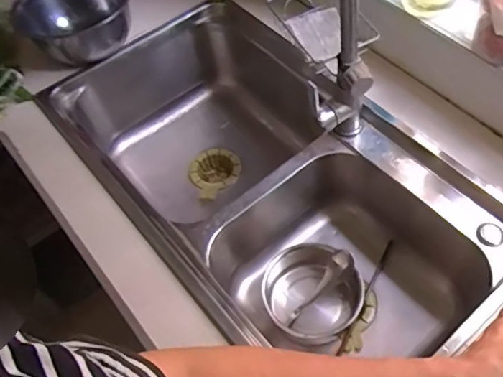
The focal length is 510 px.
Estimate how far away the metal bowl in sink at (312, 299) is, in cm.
83.6
